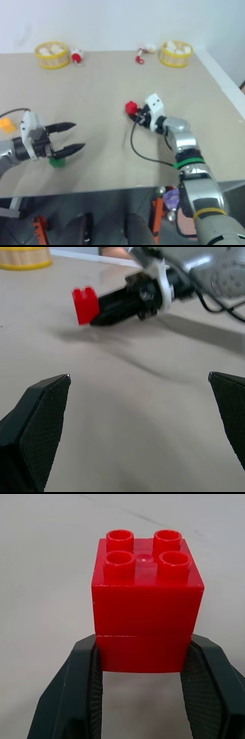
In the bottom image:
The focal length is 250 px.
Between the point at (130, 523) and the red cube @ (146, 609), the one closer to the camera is the red cube @ (146, 609).
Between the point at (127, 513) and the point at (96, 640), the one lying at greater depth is the point at (127, 513).
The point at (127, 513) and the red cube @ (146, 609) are 19.2 cm apart.
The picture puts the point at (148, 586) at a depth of 7.1 cm.
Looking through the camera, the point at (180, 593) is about 7.2 cm away.
